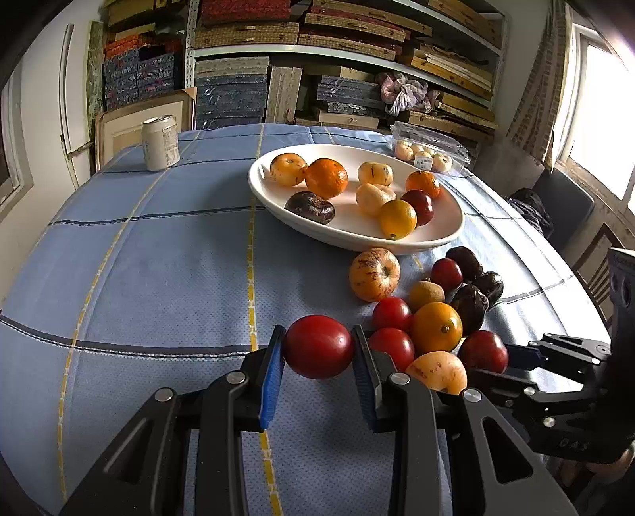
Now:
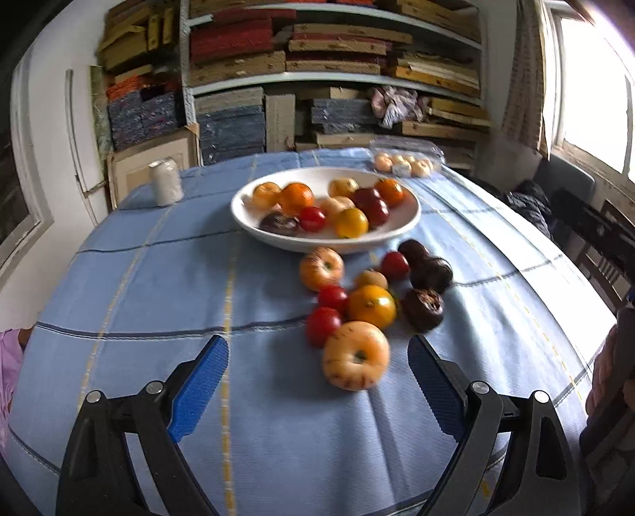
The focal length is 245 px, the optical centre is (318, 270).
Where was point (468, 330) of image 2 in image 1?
hidden
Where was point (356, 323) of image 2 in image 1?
[440, 354]
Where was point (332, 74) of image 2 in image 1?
[344, 52]
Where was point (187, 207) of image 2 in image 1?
[184, 174]
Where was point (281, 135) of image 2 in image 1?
[282, 108]
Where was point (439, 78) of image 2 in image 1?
[453, 74]
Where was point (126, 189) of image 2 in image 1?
[112, 151]
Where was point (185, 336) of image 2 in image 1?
[194, 357]
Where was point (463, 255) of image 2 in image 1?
[496, 266]
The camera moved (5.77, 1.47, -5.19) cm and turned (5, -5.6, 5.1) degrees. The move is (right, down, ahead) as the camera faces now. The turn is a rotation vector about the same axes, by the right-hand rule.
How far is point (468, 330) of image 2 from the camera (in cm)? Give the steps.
Same point in image 1: hidden, so can't triangulate
Depth by eye ≈ 18.6 cm
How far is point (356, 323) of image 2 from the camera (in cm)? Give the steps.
Same point in image 1: (440, 354)
Lens distortion: too large to triangulate
Depth by eye ≈ 15.8 cm
